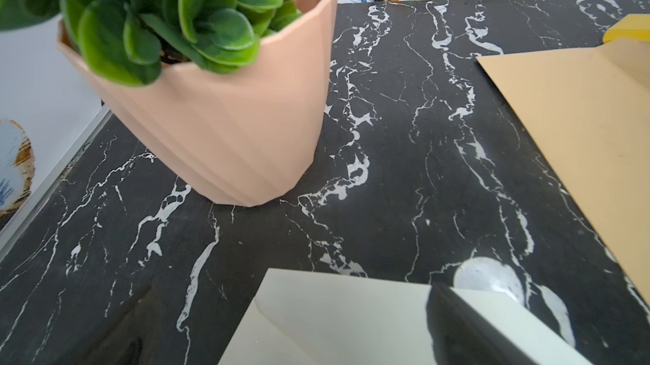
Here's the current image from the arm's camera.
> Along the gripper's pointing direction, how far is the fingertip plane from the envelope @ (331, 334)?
2.2 cm
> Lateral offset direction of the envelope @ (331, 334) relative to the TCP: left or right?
right
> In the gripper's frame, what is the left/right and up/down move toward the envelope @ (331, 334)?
right: 1.9 cm; down: 5.8 cm
